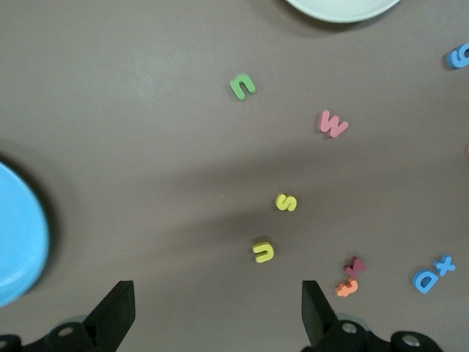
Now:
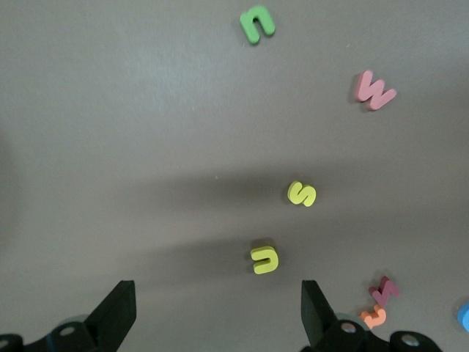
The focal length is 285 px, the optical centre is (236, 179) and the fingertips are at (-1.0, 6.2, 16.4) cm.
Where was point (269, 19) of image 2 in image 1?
[251, 83]
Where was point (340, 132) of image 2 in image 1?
[310, 155]
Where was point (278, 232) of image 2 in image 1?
[271, 231]
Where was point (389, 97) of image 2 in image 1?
[343, 127]
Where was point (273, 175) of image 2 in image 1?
[264, 190]
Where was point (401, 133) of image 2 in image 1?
[355, 151]
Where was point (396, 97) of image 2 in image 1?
[348, 127]
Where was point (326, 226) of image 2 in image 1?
[306, 224]
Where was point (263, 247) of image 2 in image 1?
[262, 243]
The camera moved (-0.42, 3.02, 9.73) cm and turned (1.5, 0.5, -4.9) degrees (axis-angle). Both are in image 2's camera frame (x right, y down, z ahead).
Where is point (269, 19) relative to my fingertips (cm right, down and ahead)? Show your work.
Match in image 1: (251, 83)
Lens distortion: small
Without the rotation = (251, 83) rotated by (-1.5, -0.5, 4.9) degrees = (256, 93)
Disparity in y = 93 − 19 = 74 px
Pixels from centre = 93 − 179 = -86 px
Depth = (focal length × move down − pixels from centre × move ahead) ÷ disparity = (285 × 3.02 − (-86) × 9.73) ÷ 74 = (860.7 − (-836.78)) ÷ 74 = 1697.48 ÷ 74 = 22.9 cm
Right of the camera = (x − centre x) × depth ÷ focal length = (269 − 236) × 22.9 ÷ 285 = 2.7 cm
Down from the camera = (y − centre y) × depth ÷ focal length = (19 − 179) × 22.9 ÷ 285 = -12.9 cm
Offset = (right, down, depth) − fingertips = (2.7, -12.9, 22.9) − (-1.0, 6.2, 16.4) = (3.7, -19.1, 6.5) cm
Between the fingers? no
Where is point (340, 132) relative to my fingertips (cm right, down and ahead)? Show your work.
Match in image 1: (310, 155)
Lens distortion: small
Without the rotation = (310, 155) rotated by (-1.5, -0.5, 4.9) degrees = (309, 169)
Disparity in y = 169 − 132 = 37 px
Pixels from centre = 169 − 179 = -10 px
Depth = (focal length × move down − pixels from centre × move ahead) ÷ disparity = (285 × 3.02 − (-10) × 9.73) ÷ 37 = (860.7 − (-97.3)) ÷ 37 = 958 ÷ 37 = 25.9 cm
Right of the camera = (x − centre x) × depth ÷ focal length = (340 − 236) × 25.9 ÷ 285 = 9.5 cm
Down from the camera = (y − centre y) × depth ÷ focal length = (132 − 179) × 25.9 ÷ 285 = -4.3 cm
Offset = (right, down, depth) − fingertips = (9.5, -4.3, 25.9) − (-1.0, 6.2, 16.4) = (10.5, -10.5, 9.5) cm
Between the fingers? no
